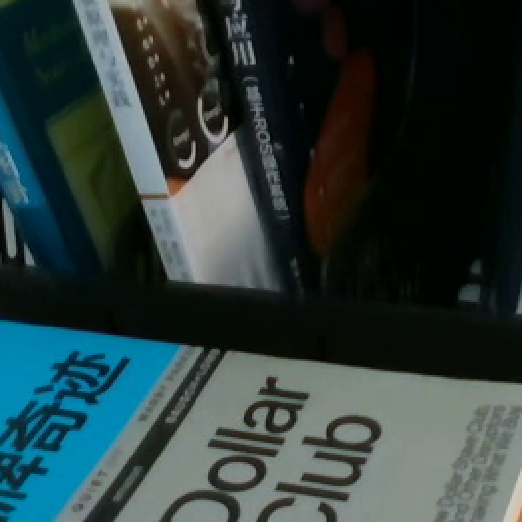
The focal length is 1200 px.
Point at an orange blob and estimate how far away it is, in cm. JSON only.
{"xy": [350, 116], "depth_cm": 52.2}
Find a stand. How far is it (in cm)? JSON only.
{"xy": [223, 314], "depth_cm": 40.1}
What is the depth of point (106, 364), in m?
0.406
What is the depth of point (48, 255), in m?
0.454
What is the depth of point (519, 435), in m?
0.354
